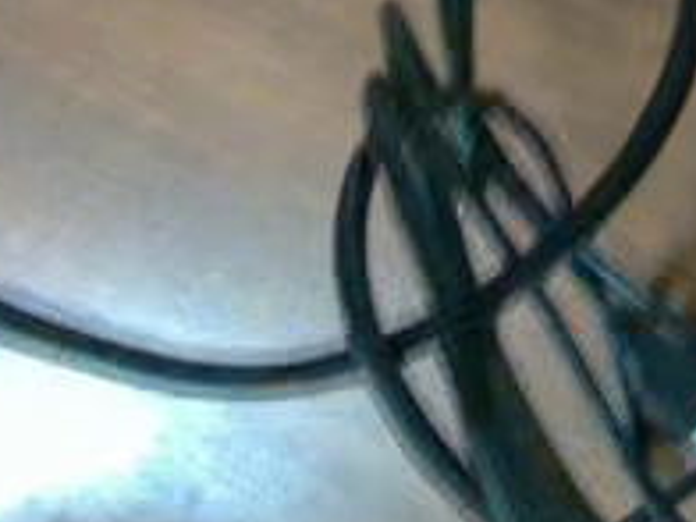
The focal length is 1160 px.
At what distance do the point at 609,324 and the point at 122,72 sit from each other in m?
0.259

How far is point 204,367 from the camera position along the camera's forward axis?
0.447 meters

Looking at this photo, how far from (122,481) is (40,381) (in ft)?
0.210

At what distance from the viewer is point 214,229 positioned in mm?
463

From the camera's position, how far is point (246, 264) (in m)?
0.449

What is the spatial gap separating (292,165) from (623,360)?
0.159 metres

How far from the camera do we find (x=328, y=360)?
415mm

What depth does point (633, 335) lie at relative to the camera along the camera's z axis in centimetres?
34.6

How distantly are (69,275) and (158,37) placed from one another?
0.343 ft

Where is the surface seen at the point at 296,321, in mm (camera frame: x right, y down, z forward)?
(-16, 21, 428)

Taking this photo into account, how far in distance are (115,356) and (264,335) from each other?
0.070m

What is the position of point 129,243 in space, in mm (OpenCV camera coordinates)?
(-83, -7, 489)

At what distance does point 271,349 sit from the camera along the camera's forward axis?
432 millimetres

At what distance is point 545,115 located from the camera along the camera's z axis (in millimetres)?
386

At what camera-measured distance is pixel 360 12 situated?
1.466 ft

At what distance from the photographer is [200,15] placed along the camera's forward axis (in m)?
0.498

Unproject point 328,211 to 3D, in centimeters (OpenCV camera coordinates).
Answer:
(-0.5, -1.8, 43.3)

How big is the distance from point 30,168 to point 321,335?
183mm
